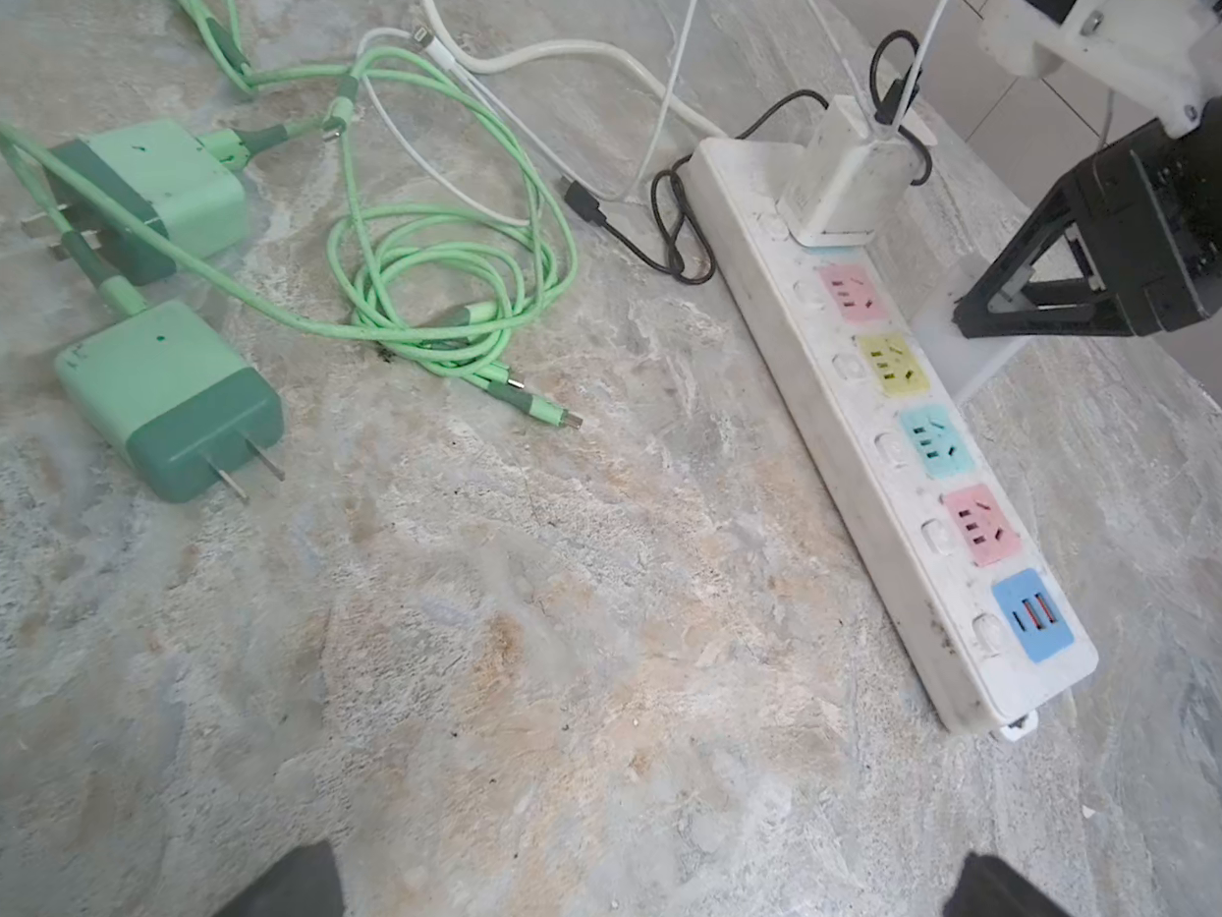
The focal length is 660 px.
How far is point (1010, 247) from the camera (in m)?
0.295
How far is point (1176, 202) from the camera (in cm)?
23.2
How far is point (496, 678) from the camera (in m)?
0.225
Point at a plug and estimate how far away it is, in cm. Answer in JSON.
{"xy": [184, 407], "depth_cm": 19.7}
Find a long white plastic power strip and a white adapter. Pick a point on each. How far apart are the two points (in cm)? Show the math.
Long white plastic power strip: pixel (996, 641), depth ≈ 27.7 cm
White adapter: pixel (859, 165), depth ≈ 31.0 cm
Gap in the image plane ≈ 20.8 cm
Depth gap = 31.0 − 27.7 = 3.3 cm
Total distance = √(gap in the image plane² + depth gap²) = √(20.8² + 3.3²) = 21.1 cm
